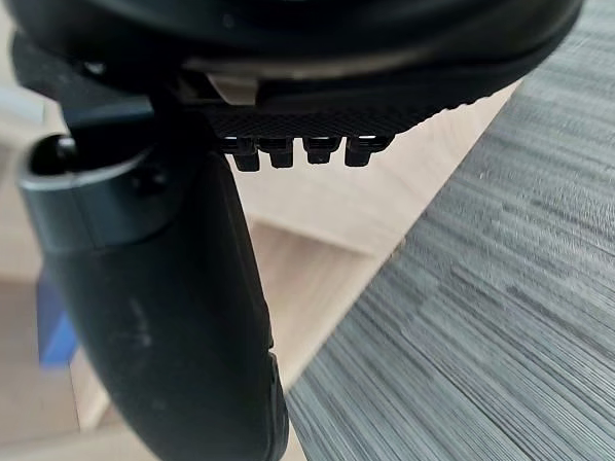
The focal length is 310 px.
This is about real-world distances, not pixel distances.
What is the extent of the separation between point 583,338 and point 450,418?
0.245 metres

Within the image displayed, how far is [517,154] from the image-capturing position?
565 millimetres

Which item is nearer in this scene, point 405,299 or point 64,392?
point 64,392

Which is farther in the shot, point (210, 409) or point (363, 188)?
point (363, 188)

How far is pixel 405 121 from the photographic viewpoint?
7.7cm

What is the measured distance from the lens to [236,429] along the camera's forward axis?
0.235 feet

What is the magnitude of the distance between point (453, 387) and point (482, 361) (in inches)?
2.75

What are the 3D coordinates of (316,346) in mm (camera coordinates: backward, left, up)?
(-721, -20, -267)

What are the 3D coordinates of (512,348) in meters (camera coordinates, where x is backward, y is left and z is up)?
(-0.510, -0.335, -0.193)

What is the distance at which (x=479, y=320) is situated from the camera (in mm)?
547

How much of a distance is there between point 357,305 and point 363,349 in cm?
9.2

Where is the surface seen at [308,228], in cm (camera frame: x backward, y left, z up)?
(-44.0, 0.0, 0.2)

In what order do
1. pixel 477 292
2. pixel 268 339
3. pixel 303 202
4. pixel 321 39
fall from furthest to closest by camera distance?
pixel 477 292, pixel 303 202, pixel 268 339, pixel 321 39

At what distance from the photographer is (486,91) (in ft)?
0.203

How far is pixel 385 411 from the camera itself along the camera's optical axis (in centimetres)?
60.8

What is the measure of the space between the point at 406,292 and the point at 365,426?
11.00 inches

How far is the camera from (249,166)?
132mm

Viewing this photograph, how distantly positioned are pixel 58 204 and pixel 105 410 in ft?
1.895

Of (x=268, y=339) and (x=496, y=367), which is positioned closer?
(x=268, y=339)

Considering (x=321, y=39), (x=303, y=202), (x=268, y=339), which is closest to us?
(x=321, y=39)

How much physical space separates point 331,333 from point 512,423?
0.359m

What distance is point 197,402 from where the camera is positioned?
0.065m

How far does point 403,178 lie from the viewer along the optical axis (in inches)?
21.28
